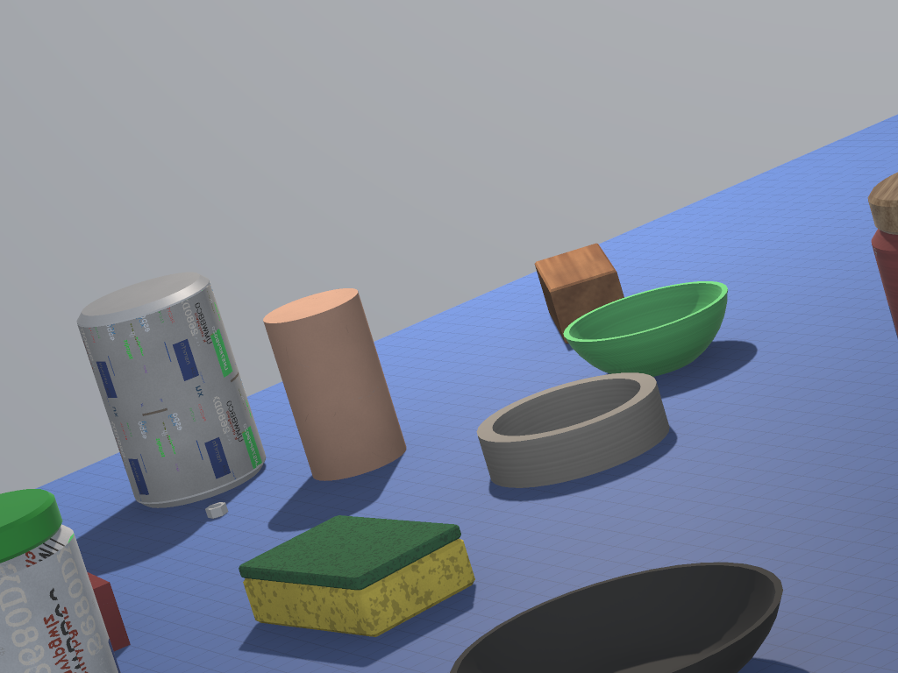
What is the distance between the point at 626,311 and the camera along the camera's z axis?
6.037ft

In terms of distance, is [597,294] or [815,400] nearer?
[815,400]

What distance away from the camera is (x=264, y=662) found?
4.964 ft

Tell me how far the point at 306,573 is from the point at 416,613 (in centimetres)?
5.3

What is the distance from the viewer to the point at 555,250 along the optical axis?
4.265 m

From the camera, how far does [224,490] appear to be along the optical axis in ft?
5.968

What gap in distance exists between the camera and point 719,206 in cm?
214.2

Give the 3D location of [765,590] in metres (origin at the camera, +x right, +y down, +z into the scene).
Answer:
(0.123, 0.098, 1.330)

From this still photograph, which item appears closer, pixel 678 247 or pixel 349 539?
pixel 349 539

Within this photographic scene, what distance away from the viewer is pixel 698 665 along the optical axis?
49.64 inches

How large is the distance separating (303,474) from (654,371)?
0.193m

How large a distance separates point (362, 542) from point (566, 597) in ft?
0.603

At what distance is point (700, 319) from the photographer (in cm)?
176.6

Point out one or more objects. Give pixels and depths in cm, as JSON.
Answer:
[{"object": "block", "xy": [577, 284], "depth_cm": 190.5}]

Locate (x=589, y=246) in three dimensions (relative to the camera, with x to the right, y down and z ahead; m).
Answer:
(0.081, -0.052, 1.983)

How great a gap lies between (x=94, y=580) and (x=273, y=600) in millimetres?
101

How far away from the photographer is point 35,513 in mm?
1480

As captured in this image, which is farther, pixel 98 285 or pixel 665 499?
pixel 98 285
